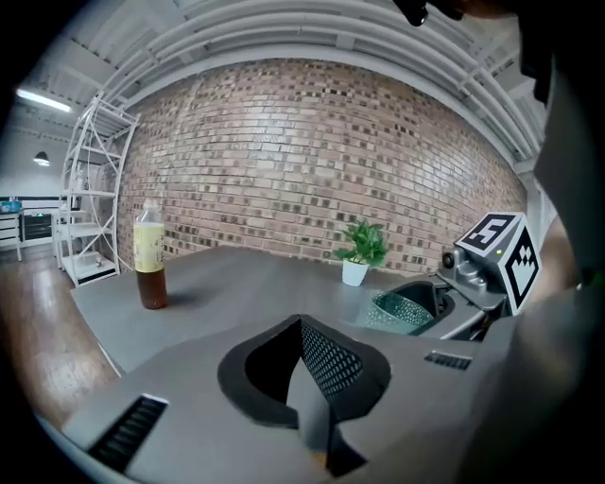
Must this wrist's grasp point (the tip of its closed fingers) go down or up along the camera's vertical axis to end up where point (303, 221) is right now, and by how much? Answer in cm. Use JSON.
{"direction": "up", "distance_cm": 17.0}

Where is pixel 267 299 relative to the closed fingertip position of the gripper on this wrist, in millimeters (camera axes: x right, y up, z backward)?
(-96, -100, -249)

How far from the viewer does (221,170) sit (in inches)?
31.51

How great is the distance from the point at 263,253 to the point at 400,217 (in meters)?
0.88

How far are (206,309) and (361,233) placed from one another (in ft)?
1.74

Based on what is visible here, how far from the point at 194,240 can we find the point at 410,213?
1474mm

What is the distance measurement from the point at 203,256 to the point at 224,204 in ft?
1.32

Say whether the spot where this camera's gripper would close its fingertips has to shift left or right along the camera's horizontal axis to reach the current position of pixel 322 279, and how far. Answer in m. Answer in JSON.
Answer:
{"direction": "right", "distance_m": 0.081}

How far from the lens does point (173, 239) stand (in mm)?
870

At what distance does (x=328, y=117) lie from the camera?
0.74 meters

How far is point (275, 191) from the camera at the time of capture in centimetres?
80.7

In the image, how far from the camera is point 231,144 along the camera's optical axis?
77.7 cm

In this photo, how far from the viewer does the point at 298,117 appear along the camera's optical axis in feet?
2.44

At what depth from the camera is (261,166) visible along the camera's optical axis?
0.79 m

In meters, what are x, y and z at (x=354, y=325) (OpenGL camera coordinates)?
(0.124, -0.198, -0.296)

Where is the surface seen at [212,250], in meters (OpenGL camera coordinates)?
(-0.472, -0.044, -0.685)

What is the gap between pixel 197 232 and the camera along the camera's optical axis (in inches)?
33.65

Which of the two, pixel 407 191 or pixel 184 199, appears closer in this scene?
pixel 407 191

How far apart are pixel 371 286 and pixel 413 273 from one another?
55.2 cm

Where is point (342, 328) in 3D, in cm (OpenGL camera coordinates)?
(9.0, -19.0, -27.7)

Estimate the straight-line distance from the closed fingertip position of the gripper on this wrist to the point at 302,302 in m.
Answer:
0.28

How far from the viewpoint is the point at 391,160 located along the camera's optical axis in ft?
2.48

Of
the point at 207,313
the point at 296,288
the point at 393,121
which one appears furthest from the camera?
the point at 393,121

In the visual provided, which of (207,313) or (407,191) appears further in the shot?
(407,191)

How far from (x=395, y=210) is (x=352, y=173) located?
0.36m

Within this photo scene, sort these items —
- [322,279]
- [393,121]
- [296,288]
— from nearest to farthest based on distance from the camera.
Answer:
1. [296,288]
2. [322,279]
3. [393,121]

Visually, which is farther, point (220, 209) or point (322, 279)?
point (220, 209)
